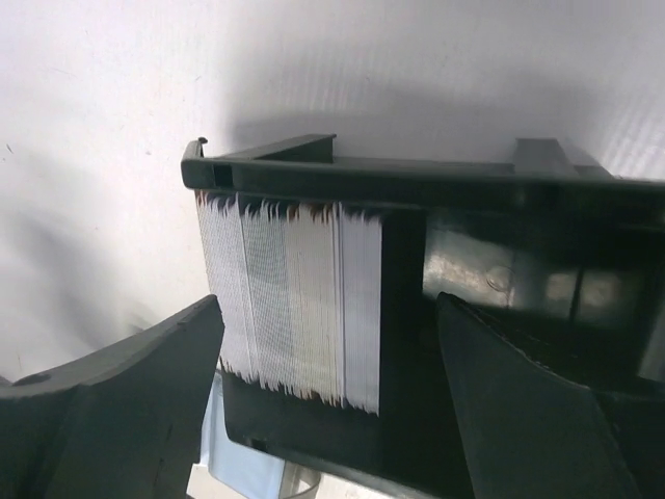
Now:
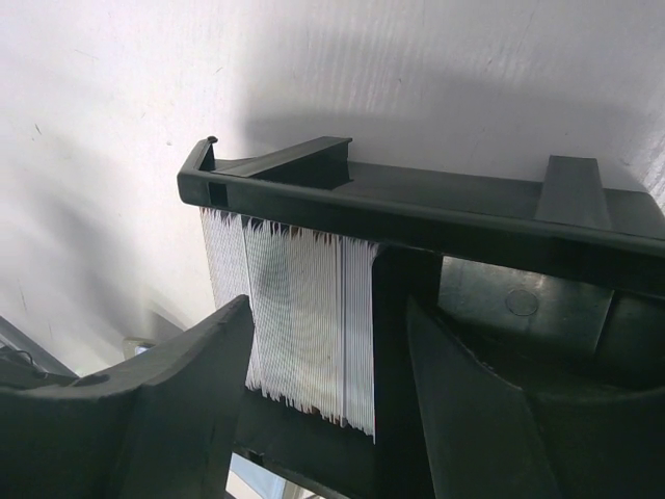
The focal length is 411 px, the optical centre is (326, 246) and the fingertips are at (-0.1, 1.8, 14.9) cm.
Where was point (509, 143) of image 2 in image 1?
[472, 133]
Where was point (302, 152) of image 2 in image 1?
[291, 144]
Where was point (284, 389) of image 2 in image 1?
[282, 377]
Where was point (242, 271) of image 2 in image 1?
[239, 258]
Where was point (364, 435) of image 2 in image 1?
[365, 413]
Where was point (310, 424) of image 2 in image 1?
[310, 409]
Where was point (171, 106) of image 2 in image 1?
[150, 116]
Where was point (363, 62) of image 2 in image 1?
[333, 65]
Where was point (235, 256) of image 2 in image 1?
[232, 244]
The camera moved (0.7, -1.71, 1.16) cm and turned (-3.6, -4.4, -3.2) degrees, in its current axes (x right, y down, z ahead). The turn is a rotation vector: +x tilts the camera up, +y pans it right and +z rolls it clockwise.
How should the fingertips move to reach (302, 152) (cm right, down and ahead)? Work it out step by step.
Same point in image 1: (291, 144)
Lens distortion: small
With the camera's turn undone = (291, 144) rotated by (3.6, 4.4, 3.2) degrees = (329, 116)
Parallax in y = 116 - 152 = -36 px
Pixels from centre = 116 - 246 = -130 px
Depth = (focal length * move down - pixels from centre * move ahead) / parallax = (411 * (-1.71) - (-130) * 1.16) / (-36) = (-702.81 - (-150.8)) / (-36) = -552.01 / (-36) = 15.3 cm
Right of the camera = (x - centre x) * depth / focal length = (302 - 326) * 15.3 / 411 = -0.9 cm
Down from the camera = (y - centre y) * depth / focal length = (152 - 246) * 15.3 / 411 = -3.5 cm
Offset = (right, down, depth) - fingertips = (-0.9, -3.5, 15.3) - (-0.1, 1.8, 14.9) = (-0.8, -5.3, 0.4) cm
Would closing now pinch that exact spot? no
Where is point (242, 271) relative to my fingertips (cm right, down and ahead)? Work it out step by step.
Same point in image 1: (239, 258)
Lens distortion: small
With the camera's turn undone = (239, 258) rotated by (3.6, 4.4, 3.2) degrees = (272, 228)
Parallax in y = 228 - 271 = -43 px
Pixels from centre = 228 - 246 = -18 px
Depth = (focal length * move down - pixels from centre * move ahead) / parallax = (411 * (-1.71) - (-18) * 1.16) / (-43) = (-702.81 - (-20.88)) / (-43) = -681.93 / (-43) = 15.9 cm
Right of the camera = (x - centre x) * depth / focal length = (242 - 326) * 15.9 / 411 = -3.2 cm
Down from the camera = (y - centre y) * depth / focal length = (271 - 246) * 15.9 / 411 = 1.0 cm
Offset = (right, down, depth) - fingertips = (-3.2, 1.0, 15.9) - (-0.1, 1.8, 14.9) = (-3.1, -0.8, 1.0) cm
Would closing now pinch that exact spot? maybe
